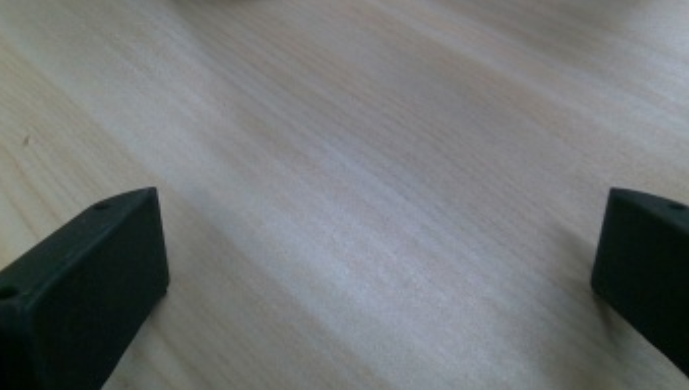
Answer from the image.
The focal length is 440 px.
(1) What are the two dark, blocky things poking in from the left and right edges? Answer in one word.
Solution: Gripper
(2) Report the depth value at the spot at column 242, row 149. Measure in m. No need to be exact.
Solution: 0.10 m
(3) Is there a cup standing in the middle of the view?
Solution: No, there isn't one.
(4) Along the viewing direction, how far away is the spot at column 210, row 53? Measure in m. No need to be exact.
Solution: 0.11 m
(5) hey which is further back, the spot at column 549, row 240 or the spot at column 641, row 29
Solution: the spot at column 641, row 29
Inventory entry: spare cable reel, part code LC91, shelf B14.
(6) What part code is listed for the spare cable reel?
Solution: The part code listed for the spare cable reel is LC91.
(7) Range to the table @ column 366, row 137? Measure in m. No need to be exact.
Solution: 0.10 m
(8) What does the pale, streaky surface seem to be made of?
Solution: It seems to be made of wood, or something with a wood-grain finish.
